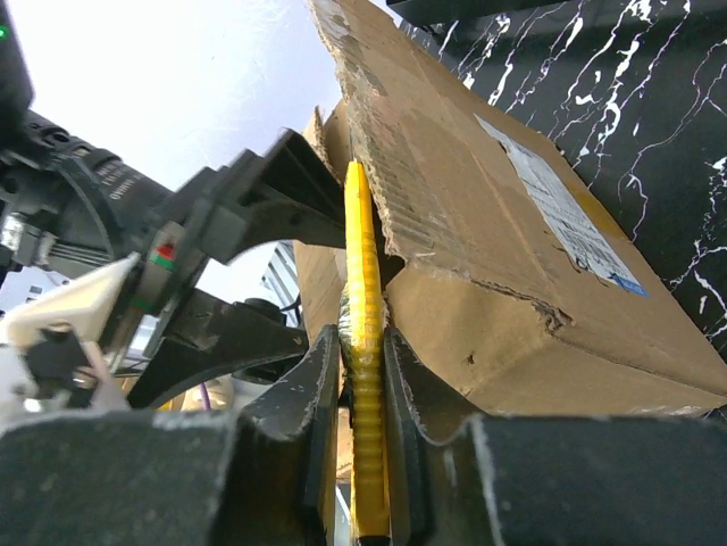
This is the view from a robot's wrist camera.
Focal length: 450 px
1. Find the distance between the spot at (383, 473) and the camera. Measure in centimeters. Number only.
10.8
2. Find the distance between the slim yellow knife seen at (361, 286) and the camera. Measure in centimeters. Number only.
12.8
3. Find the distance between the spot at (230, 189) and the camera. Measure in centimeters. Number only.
15.8
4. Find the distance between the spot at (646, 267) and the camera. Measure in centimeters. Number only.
27.9
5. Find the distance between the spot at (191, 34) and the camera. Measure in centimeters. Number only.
61.8
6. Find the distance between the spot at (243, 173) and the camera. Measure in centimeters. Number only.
16.9
